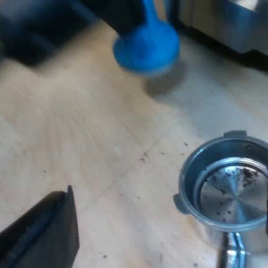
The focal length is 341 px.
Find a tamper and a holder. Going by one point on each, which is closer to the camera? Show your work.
Tamper: at (146, 41), depth ≈ 24.0 cm
Holder: at (233, 187), depth ≈ 20.3 cm
Comparison: 20.3 < 24.0
Closer to the camera: holder
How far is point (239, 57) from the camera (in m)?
0.29
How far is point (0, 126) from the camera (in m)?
0.29
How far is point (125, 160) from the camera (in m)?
0.25
